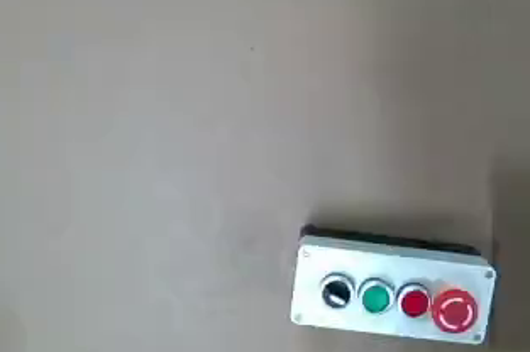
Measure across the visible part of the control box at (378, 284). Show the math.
True span ≈ 17.0 cm
Opposite edges: (294, 274), (491, 298)
Apparent span = √((491 − 294)² + (298 − 274)²) = 198 px
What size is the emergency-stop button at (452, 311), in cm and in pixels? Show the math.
True span ≈ 3.7 cm
Opposite edges: (432, 311), (476, 311)
Apparent span = 476 − 432 = 44 px
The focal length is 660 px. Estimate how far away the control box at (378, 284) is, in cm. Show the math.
Distance from the camera = focal length × true span / apparent span = 660 × 17.0 / 198 = 56.7 cm
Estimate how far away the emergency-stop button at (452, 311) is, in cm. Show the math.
Distance from the camera = focal length × true span / apparent span = 660 × 3.7 / 44 = 55.5 cm
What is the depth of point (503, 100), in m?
0.603
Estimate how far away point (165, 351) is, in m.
0.638
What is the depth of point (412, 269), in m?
0.560
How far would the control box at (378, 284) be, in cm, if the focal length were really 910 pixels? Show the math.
Distance from the camera = focal length × true span / apparent span = 910 × 17.0 / 198 = 78.1 cm
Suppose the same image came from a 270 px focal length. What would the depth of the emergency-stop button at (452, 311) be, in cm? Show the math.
Distance from the camera = focal length × true span / apparent span = 270 × 3.7 / 44 = 22.7 cm
